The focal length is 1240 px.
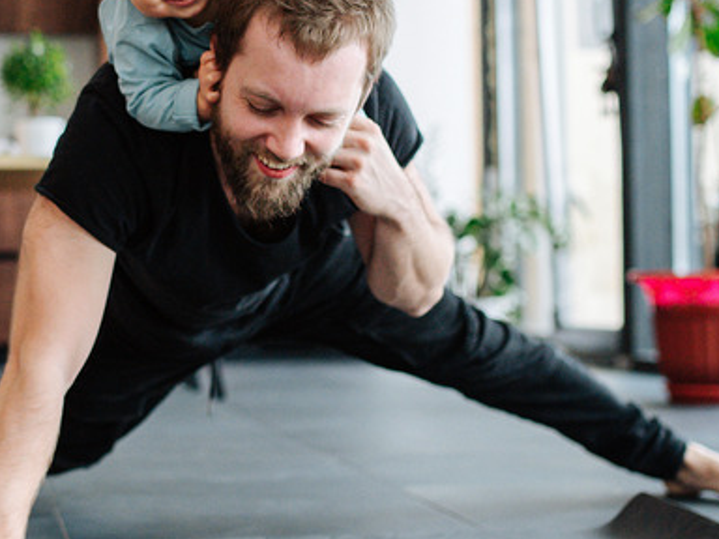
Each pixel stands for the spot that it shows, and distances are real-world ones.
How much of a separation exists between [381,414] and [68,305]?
2.35m

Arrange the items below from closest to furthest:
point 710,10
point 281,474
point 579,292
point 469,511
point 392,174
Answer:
1. point 392,174
2. point 469,511
3. point 281,474
4. point 710,10
5. point 579,292

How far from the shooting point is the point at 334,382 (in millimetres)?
5065

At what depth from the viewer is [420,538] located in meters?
1.92

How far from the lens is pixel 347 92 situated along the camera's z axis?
4.87ft

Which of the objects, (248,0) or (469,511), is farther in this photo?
(469,511)

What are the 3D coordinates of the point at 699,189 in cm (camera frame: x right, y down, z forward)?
(115, -27, 436)

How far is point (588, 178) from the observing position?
623 cm

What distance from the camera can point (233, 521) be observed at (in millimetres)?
2121

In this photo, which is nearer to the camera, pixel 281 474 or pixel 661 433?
pixel 661 433

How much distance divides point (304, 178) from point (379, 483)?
110 centimetres

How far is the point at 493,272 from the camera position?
6054 mm

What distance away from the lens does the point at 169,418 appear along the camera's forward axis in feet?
12.4

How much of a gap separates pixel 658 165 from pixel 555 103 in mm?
1135

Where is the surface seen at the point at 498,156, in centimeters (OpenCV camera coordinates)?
(75, -61, 680)

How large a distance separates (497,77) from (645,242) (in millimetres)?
1751

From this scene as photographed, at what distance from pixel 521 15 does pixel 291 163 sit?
5389 millimetres

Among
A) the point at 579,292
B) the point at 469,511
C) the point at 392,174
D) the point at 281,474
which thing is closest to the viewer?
the point at 392,174

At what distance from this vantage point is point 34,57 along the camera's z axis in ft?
16.2

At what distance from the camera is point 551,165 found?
6402 mm

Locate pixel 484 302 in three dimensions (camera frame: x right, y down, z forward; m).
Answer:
(0.60, 0.16, 6.09)

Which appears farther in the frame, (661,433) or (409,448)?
(409,448)

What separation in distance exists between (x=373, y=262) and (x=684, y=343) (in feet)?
8.04
